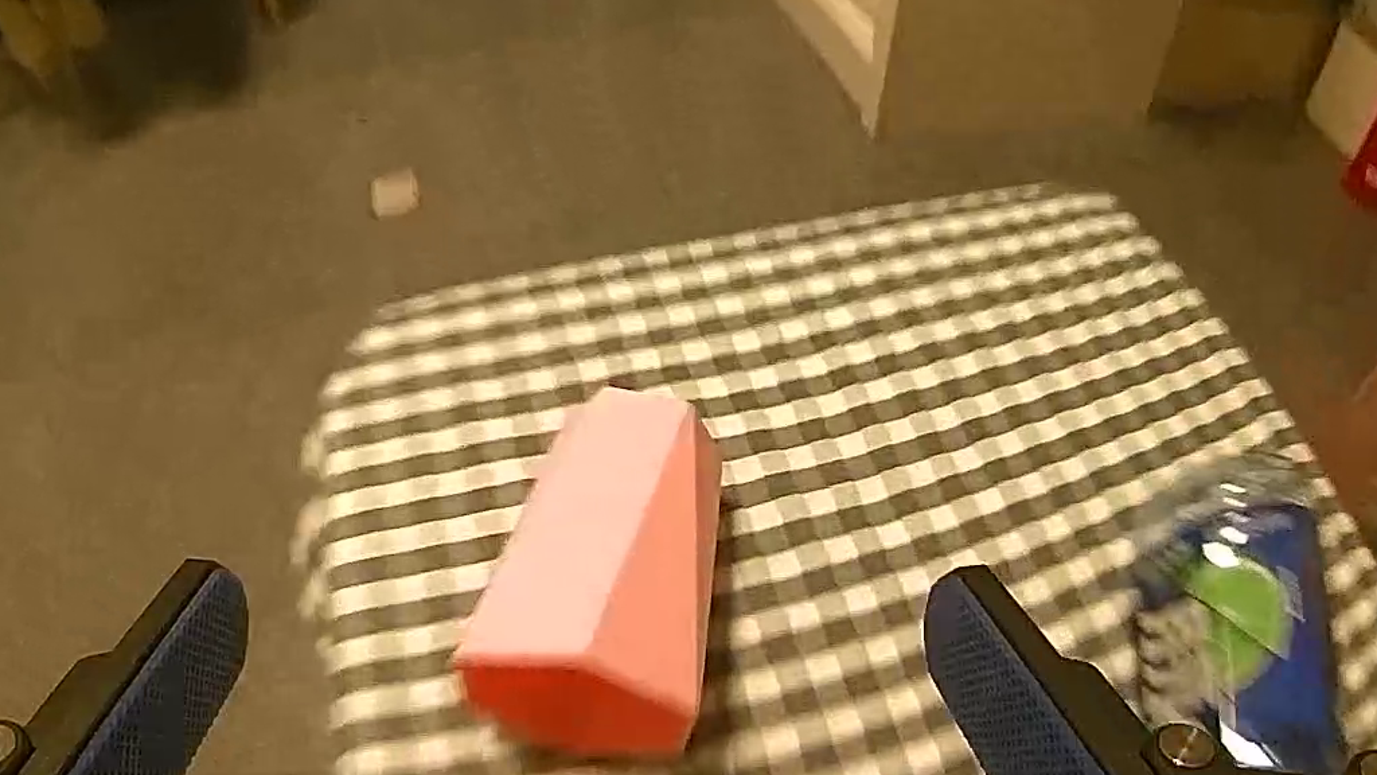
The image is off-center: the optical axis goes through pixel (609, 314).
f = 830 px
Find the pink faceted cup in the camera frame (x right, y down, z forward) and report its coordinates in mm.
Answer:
(5, 59, 192)
